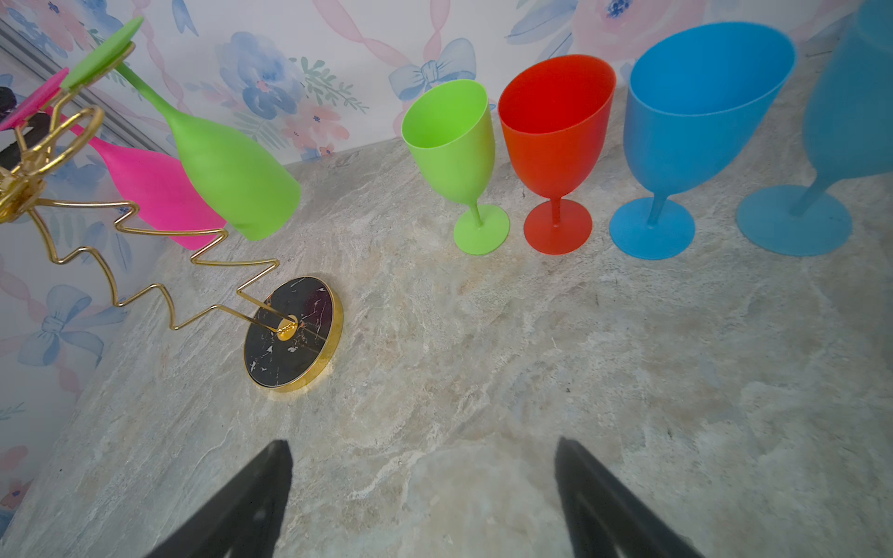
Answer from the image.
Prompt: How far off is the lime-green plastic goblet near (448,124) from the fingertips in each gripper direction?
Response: right by 3.1 cm / up by 7.6 cm / forward by 29.3 cm

